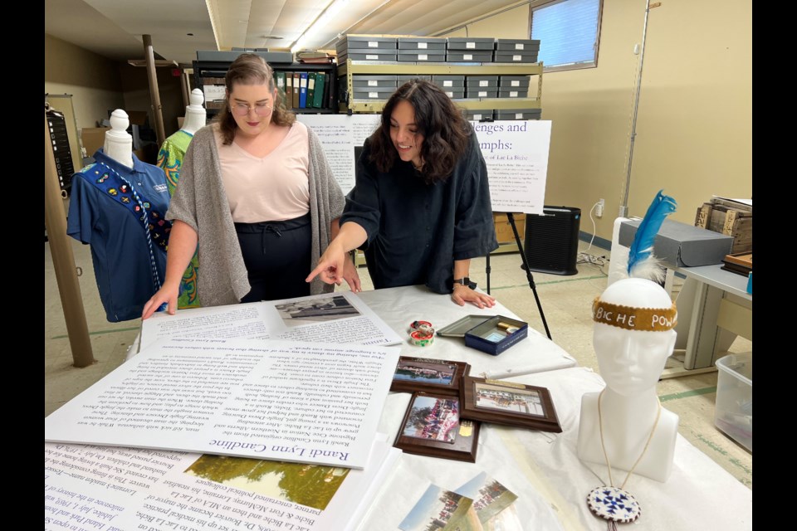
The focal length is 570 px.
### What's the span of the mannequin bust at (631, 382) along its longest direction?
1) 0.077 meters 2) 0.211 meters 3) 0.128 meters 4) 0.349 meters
4

